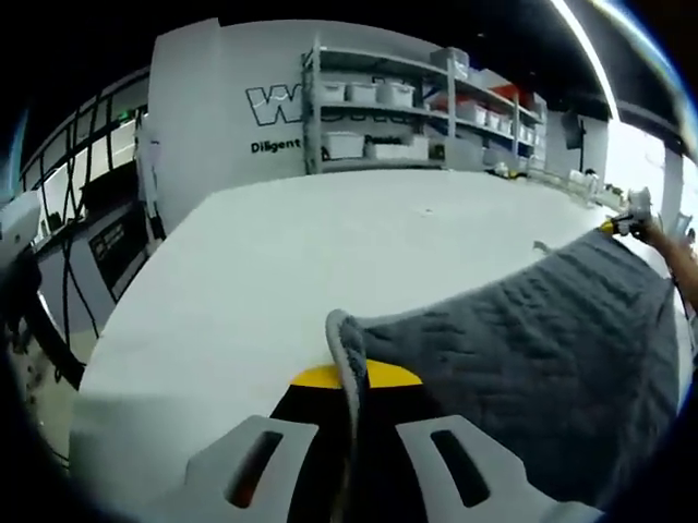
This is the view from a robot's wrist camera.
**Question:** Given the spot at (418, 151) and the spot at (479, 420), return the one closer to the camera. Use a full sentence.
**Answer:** Between the spot at (479, 420) and the spot at (418, 151), the nearer to the camera turns out to be the spot at (479, 420).

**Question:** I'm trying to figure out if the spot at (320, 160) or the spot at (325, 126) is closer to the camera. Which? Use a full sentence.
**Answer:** Between the spot at (320, 160) and the spot at (325, 126), the one more in the foreground is the spot at (320, 160).

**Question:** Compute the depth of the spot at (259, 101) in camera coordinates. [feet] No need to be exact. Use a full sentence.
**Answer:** Along the camera's viewing axis, the spot at (259, 101) is 6 ft out.

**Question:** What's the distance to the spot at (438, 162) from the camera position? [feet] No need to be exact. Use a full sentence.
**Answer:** Along the camera's viewing axis, the spot at (438, 162) is 7 ft out.

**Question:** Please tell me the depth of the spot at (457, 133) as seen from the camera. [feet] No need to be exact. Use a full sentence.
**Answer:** The spot at (457, 133) is at a depth of 9 ft.

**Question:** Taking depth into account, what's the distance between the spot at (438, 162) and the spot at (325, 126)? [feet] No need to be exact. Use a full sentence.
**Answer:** The real-world distance between the spot at (438, 162) and the spot at (325, 126) is approximately 4 ft.

